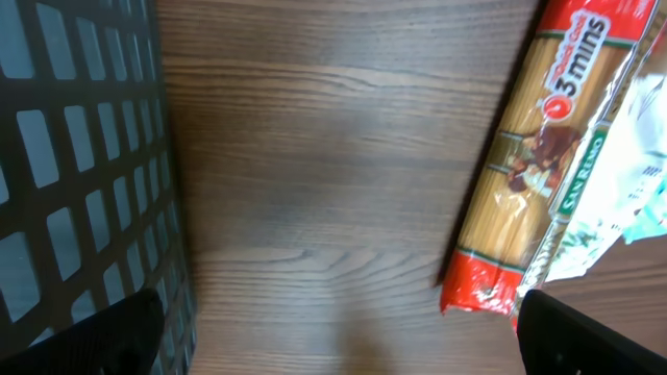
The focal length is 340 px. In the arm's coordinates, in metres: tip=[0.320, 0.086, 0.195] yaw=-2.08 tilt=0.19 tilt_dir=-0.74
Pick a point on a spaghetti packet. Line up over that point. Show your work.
Spaghetti packet: pixel (596, 34)
Where the gripper would land: (323, 162)
Error right in the image: about 0.188 m
Error up in the image: about 0.099 m
Image right, in the arm's axes = (cos(yaw), sin(yaw)) = (cos(-2.08), sin(-2.08)) = (-0.487, -0.873)
Image up, in the arm's axes = (-sin(yaw), cos(yaw)) = (0.873, -0.487)
Move = error right * image right + error up * image up = 0.188 * (-0.487, -0.873) + 0.099 * (0.873, -0.487) = (-0.005, -0.212) m
New position = tip + move = (0.320, 0.086) + (-0.005, -0.212) = (0.315, -0.126) m
Length of the move = sqrt((-0.005)^2 + (-0.212)^2) = 0.212 m
Lined up to begin with (within 0.02 m)? 0.212 >= 0.02, so no
